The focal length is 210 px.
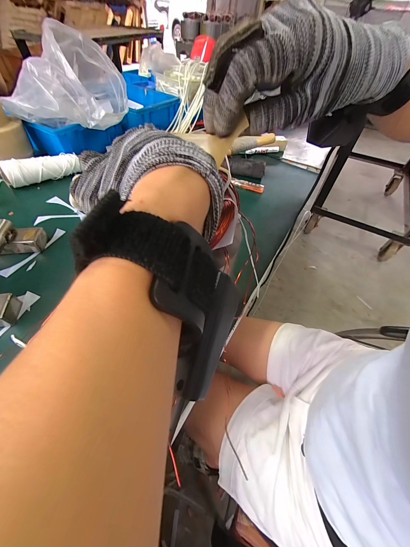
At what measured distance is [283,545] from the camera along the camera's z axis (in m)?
0.300

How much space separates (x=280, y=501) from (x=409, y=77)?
520mm

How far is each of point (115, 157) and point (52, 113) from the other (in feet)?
1.519

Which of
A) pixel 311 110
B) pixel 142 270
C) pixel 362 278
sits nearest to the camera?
pixel 142 270

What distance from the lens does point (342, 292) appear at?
1.222 m

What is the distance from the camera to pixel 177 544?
0.640 m

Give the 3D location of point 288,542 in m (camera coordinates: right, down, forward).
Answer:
(0.118, 0.380, 0.298)

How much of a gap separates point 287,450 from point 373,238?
5.124ft

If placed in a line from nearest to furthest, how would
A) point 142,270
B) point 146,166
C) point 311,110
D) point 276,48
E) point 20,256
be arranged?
point 142,270 → point 146,166 → point 276,48 → point 311,110 → point 20,256

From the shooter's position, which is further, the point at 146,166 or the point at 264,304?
the point at 264,304

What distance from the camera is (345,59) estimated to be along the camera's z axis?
145 millimetres

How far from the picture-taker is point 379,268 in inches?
54.03

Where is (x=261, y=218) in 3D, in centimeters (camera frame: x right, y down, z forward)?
(12.2, -11.7, 46.2)

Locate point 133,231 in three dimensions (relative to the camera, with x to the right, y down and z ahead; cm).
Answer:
(-2.2, -1.3, 6.7)

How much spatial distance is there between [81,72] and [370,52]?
65.7cm

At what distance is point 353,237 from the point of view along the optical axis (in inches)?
57.77

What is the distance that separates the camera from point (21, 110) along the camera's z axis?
44.8cm

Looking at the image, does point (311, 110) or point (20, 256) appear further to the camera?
point (20, 256)

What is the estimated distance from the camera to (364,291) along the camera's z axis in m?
1.232

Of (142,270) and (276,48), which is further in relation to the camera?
(276,48)

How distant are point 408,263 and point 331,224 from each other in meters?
0.527

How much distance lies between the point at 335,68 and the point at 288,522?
51.4 centimetres

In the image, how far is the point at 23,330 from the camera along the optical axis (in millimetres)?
282
